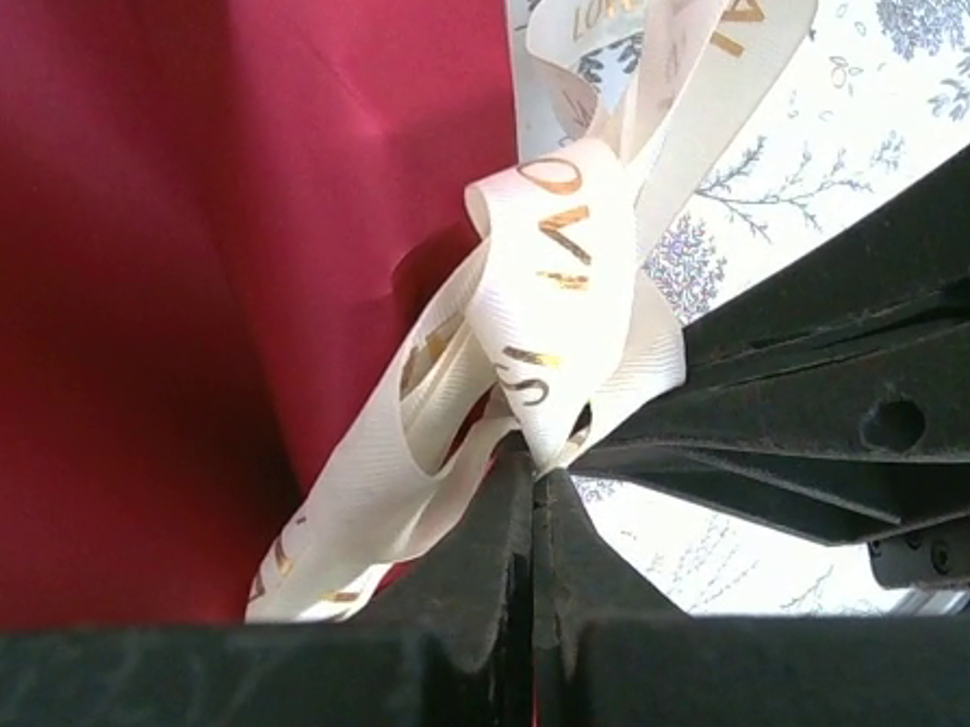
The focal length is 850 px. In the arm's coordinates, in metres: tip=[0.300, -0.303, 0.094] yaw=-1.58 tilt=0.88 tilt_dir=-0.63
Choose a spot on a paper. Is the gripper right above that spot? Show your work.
Paper: at (122, 172)
Spot straight below the gripper: (350, 395)
Gap right in the image ≈ -0.049 m
Gap up in the image ≈ 0.055 m
Image right, in the arm's axes = (cos(yaw), sin(yaw)) = (cos(-1.58), sin(-1.58)) = (-0.009, -1.000)
Image up, in the arm's axes = (-sin(yaw), cos(yaw)) = (1.000, -0.009)
Move = gap right · image right + gap up · image up = -0.049 · (-0.009, -1.000) + 0.055 · (1.000, -0.009) = (0.055, 0.049) m
Goal = tip + move = (0.300, -0.303) + (0.055, 0.049) = (0.355, -0.254) m
Length of the move = √(0.055² + 0.049²) = 0.074 m
Lined up (within 0.02 m)? 0.074 ≥ 0.02, so no
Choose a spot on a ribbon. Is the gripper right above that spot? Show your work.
Ribbon: at (567, 272)
Spot straight below the gripper: (350, 395)
Gap right in the image ≈ -0.007 m (measured parallel to the ground, though from here the point appears right of the landing spot)
Gap up in the image ≈ 0.037 m
Image right, in the arm's axes = (cos(yaw), sin(yaw)) = (cos(-1.58), sin(-1.58)) = (-0.009, -1.000)
Image up, in the arm's axes = (-sin(yaw), cos(yaw)) = (1.000, -0.009)
Move = gap right · image right + gap up · image up = -0.007 · (-0.009, -1.000) + 0.037 · (1.000, -0.009) = (0.037, 0.007) m
Goal = tip + move = (0.300, -0.303) + (0.037, 0.007) = (0.337, -0.296) m
Length of the move = √(0.037² + 0.007²) = 0.038 m
Lined up (within 0.02 m)? 0.038 ≥ 0.02, so no
